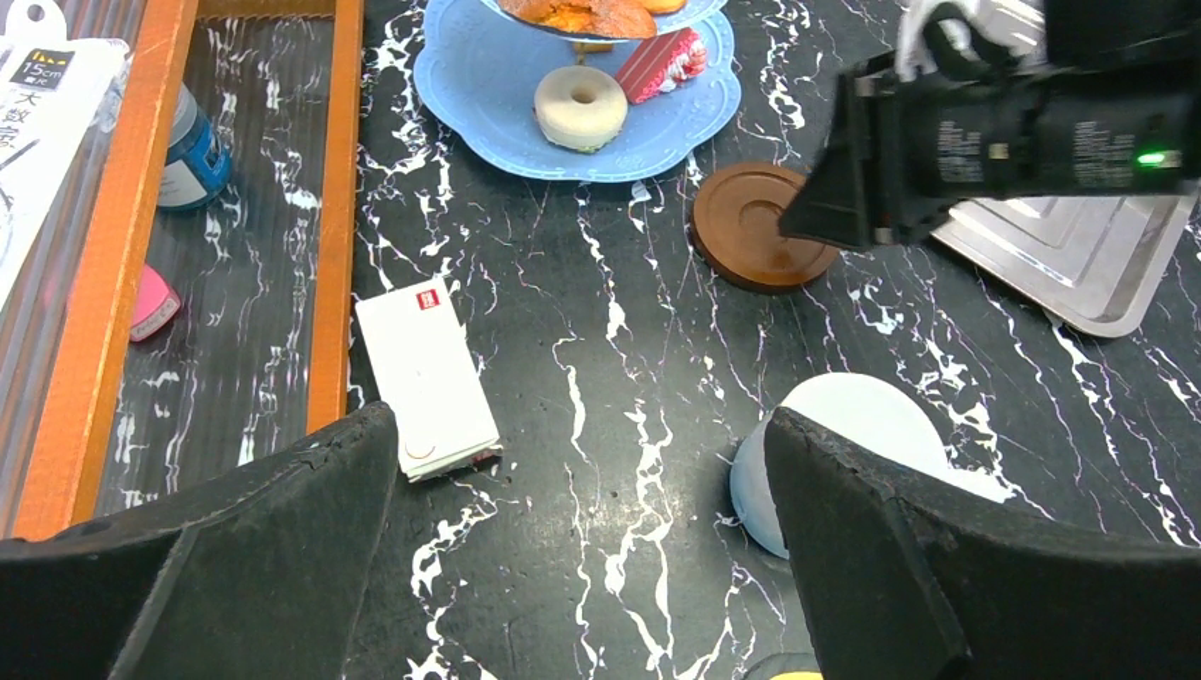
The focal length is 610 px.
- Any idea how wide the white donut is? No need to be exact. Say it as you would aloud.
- sixty-eight millimetres
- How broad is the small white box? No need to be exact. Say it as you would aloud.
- fifty-four millimetres
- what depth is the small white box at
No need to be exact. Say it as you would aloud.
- three hundred fifty-three millimetres
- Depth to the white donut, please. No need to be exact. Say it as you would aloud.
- four hundred forty-six millimetres
